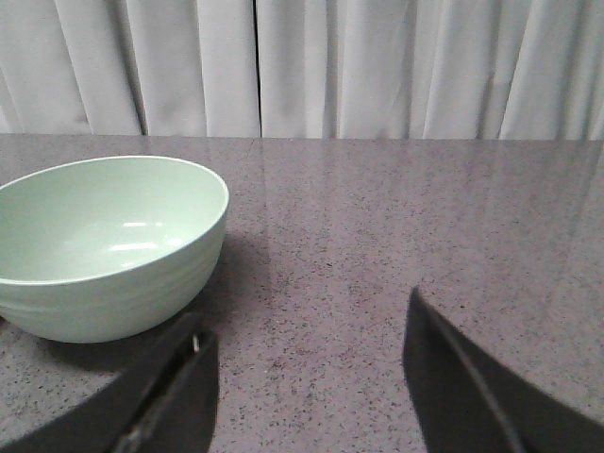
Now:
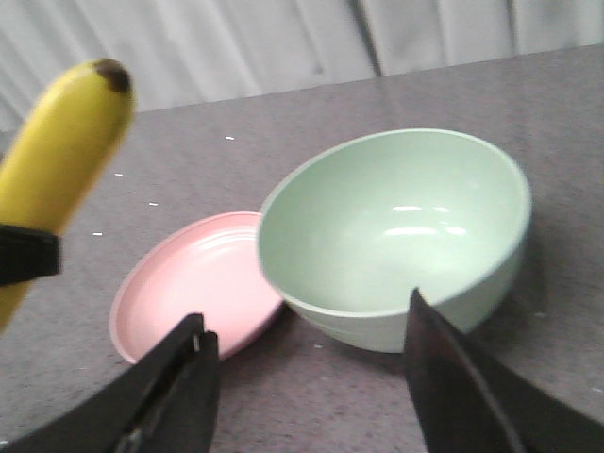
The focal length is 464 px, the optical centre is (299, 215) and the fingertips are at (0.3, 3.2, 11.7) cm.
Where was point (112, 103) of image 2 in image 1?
out of view
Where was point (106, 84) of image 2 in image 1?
out of view
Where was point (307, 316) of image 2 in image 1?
out of view
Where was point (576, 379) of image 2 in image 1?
[249, 355]
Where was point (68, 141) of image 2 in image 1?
out of view
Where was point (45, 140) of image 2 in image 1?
out of view
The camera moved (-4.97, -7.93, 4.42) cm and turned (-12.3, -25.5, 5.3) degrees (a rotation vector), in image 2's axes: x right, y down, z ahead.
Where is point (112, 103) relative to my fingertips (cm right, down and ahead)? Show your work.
Same point in image 1: out of view, so can't triangulate
Depth by eye ≈ 20.3 cm
Right of the camera = (x − centre x) × depth / focal length = (112 − 299) × 20.3 / 464 = -8.2 cm
Down from the camera = (y − centre y) × depth / focal length = (103 − 215) × 20.3 / 464 = -4.9 cm
From the fingertips = (right, down, depth) − fingertips = (-8.2, -4.9, 20.3) − (0.3, 3.2, 11.7) = (-8.5, -8.1, 8.6) cm
Between the fingers? no
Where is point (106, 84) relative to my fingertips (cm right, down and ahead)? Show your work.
Same point in image 1: out of view, so can't triangulate
Depth by eye ≈ 19.7 cm
Right of the camera = (x − centre x) × depth / focal length = (106 − 299) × 19.7 / 464 = -8.2 cm
Down from the camera = (y − centre y) × depth / focal length = (84 − 215) × 19.7 / 464 = -5.6 cm
From the fingertips = (right, down, depth) − fingertips = (-8.2, -5.6, 19.7) − (0.3, 3.2, 11.7) = (-8.5, -8.8, 8.0) cm
Between the fingers? no
